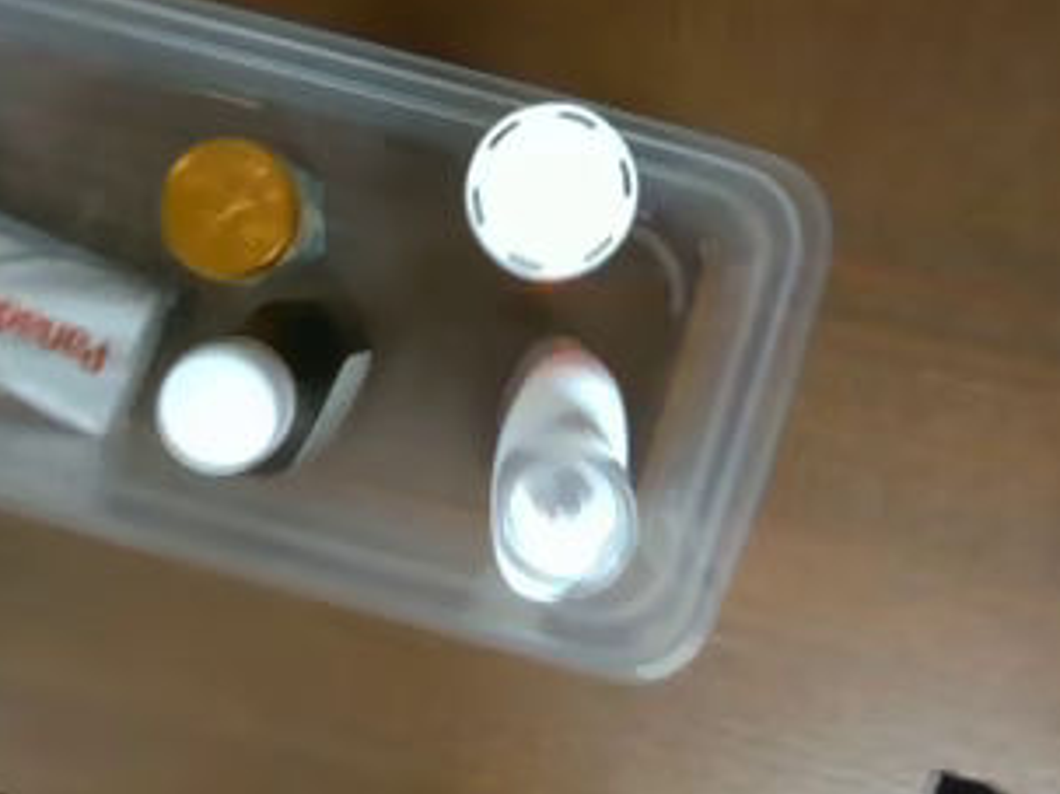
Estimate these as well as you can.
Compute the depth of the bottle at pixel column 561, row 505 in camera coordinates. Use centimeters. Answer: Roughly 24.0 centimeters.
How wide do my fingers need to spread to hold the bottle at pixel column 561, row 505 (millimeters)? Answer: Roughly 29 millimeters.
